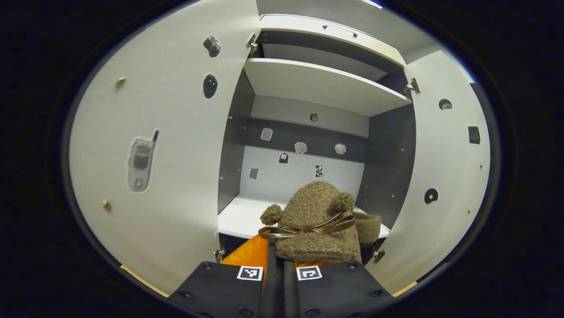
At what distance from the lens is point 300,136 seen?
52.2 centimetres

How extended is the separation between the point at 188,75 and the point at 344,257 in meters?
0.24

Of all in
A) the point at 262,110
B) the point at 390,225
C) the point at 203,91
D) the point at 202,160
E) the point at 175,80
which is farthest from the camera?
the point at 262,110

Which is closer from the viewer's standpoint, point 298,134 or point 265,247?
point 265,247

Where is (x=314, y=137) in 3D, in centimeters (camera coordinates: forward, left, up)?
(52.3, -12.0, 9.0)

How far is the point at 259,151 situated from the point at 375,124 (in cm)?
47.9

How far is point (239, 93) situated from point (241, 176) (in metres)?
0.35

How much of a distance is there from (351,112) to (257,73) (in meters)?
0.39

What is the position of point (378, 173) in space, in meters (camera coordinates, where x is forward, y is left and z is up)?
(0.444, -0.354, -0.058)

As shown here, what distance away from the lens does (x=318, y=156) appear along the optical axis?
53.8cm

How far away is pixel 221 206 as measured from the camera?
13.93 inches

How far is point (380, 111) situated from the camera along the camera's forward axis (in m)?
0.42

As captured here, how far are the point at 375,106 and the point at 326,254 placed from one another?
1.685 ft

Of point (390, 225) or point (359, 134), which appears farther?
point (359, 134)

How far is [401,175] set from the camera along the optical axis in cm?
32.7

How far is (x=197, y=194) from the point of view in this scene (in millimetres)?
190

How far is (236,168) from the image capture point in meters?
0.46

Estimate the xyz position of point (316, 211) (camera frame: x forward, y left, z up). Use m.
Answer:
(0.141, -0.036, -0.062)

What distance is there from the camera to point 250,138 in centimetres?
52.3

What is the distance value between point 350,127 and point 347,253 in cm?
53.8

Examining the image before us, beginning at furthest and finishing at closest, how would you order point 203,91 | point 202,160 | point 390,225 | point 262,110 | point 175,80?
point 262,110
point 390,225
point 202,160
point 203,91
point 175,80

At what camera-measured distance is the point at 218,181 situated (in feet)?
1.01
